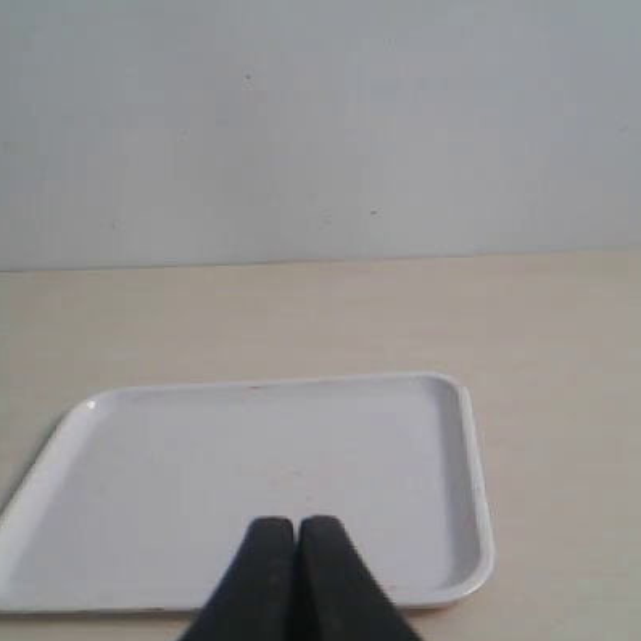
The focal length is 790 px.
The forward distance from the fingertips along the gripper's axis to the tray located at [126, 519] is 11 inches.
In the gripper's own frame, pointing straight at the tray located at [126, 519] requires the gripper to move down.
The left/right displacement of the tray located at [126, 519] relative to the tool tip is 3 inches to the left.
